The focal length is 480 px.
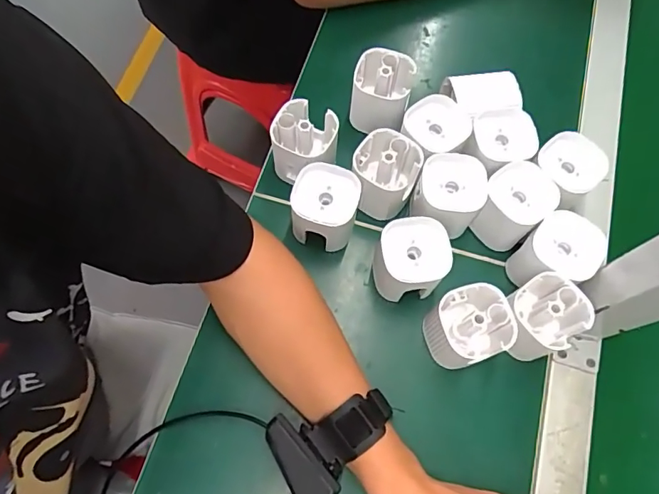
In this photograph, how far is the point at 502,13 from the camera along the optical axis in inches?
23.34

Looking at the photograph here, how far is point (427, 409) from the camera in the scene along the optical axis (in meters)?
0.400

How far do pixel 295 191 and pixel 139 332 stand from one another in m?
0.295

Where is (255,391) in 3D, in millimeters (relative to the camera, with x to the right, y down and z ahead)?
(-60, 117, 393)

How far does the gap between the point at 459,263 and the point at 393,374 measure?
0.122m

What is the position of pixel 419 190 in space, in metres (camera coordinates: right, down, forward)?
(0.079, -0.050, 0.427)

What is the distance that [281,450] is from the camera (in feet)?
1.161

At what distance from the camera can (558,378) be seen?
0.413 metres

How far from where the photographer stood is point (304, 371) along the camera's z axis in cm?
35.7

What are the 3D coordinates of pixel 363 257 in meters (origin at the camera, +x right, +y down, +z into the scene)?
(0.032, 0.010, 0.454)

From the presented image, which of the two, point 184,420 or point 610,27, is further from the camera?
point 610,27

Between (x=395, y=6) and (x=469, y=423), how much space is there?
0.457m

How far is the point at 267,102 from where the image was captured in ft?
3.011

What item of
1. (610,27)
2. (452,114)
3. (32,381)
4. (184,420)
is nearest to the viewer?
(32,381)

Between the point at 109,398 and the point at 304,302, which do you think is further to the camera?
the point at 109,398

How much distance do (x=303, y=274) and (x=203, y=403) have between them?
0.435 feet

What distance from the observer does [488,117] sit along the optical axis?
0.435m

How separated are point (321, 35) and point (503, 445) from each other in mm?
468

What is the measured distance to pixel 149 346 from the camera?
56.5 cm

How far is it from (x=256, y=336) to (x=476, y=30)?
0.471 metres

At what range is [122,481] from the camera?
564 millimetres

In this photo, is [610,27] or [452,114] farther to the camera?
[610,27]

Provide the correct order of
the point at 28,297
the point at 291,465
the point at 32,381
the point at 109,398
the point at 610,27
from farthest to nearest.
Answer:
1. the point at 610,27
2. the point at 109,398
3. the point at 291,465
4. the point at 32,381
5. the point at 28,297
